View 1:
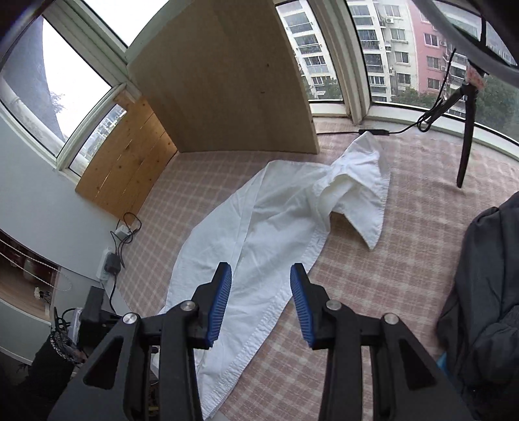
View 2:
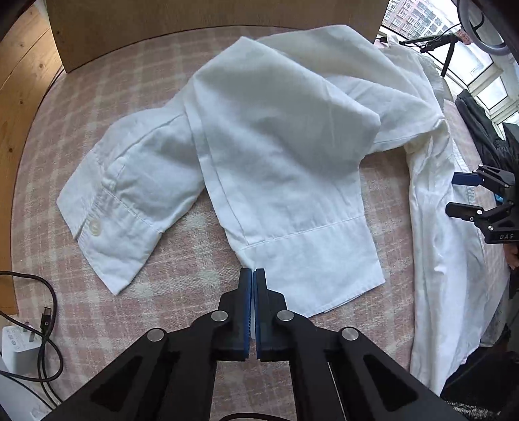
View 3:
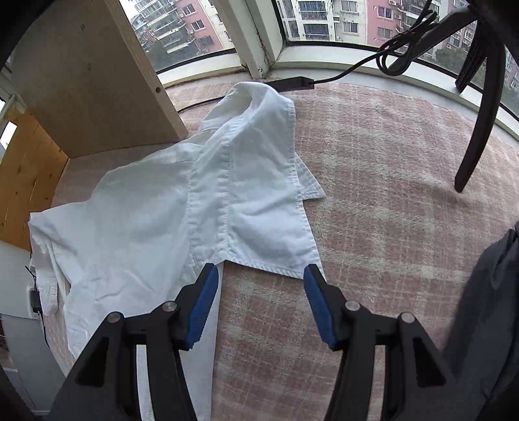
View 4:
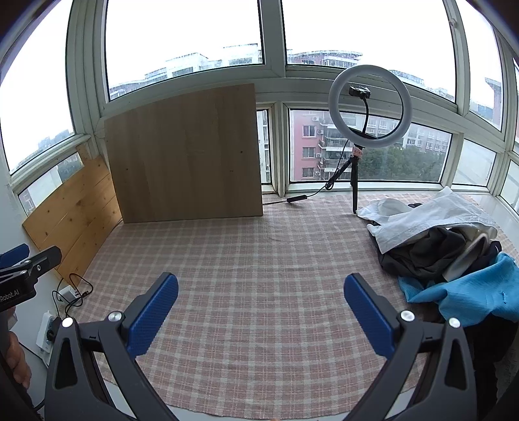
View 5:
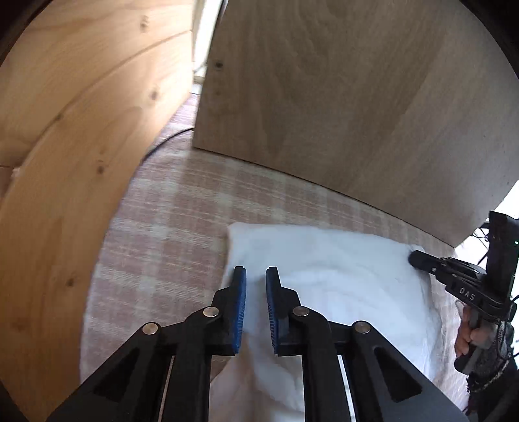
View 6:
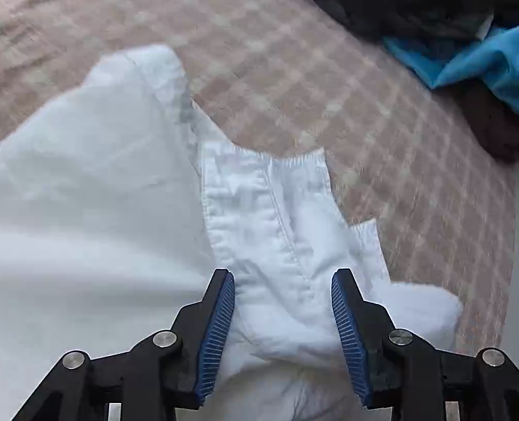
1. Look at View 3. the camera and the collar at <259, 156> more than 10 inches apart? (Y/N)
N
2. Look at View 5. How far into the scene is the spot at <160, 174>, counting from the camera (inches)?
6.4 inches
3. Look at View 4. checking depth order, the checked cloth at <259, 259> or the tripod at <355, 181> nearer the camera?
the checked cloth
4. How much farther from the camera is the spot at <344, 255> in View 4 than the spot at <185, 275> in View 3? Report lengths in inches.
12.6 inches
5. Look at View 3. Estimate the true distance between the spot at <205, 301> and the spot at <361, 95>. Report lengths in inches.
8.8 inches
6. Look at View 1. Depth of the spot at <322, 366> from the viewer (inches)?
8.5 inches
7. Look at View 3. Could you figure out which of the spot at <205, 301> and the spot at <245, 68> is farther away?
the spot at <245, 68>
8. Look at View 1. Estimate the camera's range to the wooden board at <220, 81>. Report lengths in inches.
13.4 inches
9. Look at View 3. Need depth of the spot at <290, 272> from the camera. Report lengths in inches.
5.1 inches
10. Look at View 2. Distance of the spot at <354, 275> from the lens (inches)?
6.9 inches
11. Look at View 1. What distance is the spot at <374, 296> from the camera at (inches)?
9.1 inches
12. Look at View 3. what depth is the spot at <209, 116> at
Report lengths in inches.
6.8 inches
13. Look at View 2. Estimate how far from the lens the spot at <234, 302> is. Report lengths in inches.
3.4 inches
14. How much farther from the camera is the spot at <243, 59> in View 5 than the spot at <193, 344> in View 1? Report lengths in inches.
2.4 inches
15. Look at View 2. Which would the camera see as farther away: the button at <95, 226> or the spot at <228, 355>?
the button at <95, 226>
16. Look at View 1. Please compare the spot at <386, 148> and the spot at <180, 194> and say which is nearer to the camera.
the spot at <386, 148>
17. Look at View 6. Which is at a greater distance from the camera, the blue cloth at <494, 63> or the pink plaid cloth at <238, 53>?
the blue cloth
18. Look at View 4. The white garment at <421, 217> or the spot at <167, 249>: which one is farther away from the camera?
the spot at <167, 249>
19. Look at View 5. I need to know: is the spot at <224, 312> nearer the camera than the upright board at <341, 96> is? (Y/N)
Y
